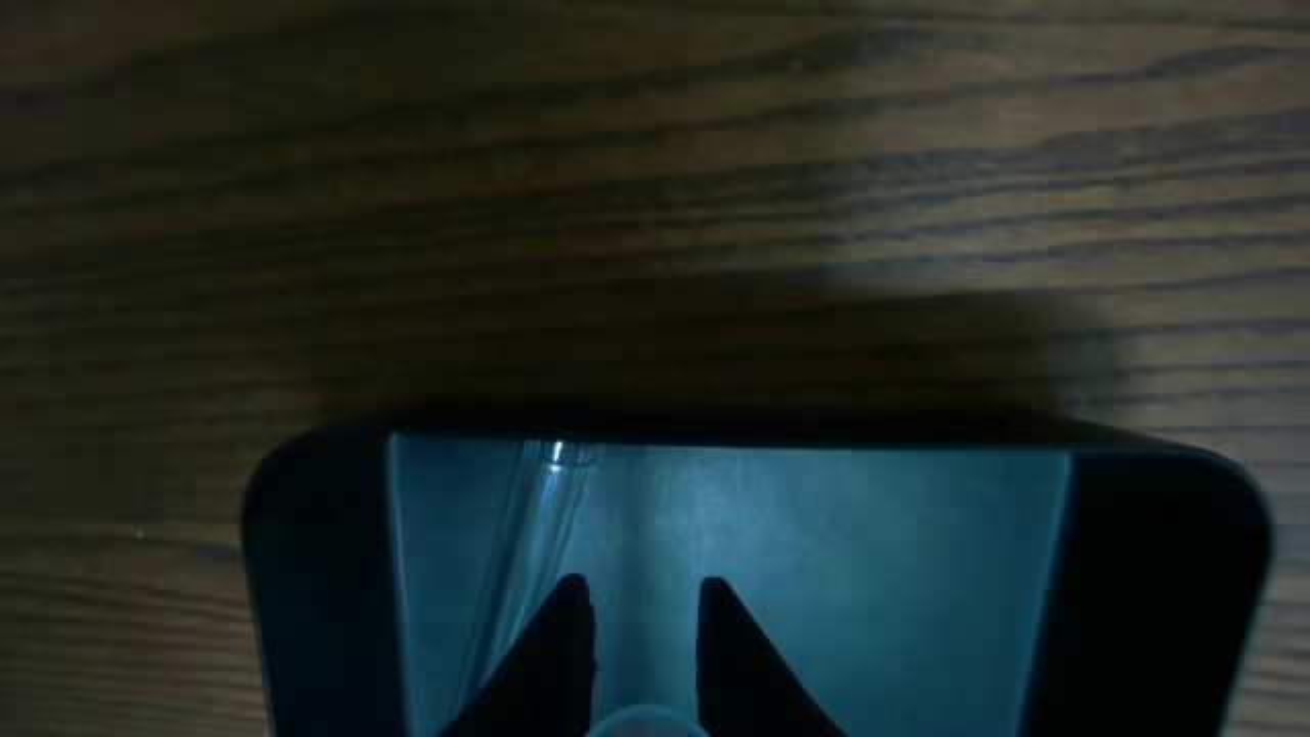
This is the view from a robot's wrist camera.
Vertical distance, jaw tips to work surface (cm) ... 6
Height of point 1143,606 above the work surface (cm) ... 2
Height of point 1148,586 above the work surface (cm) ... 2
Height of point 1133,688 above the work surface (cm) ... 2
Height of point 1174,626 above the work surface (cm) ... 3
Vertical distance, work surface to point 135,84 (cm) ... 0
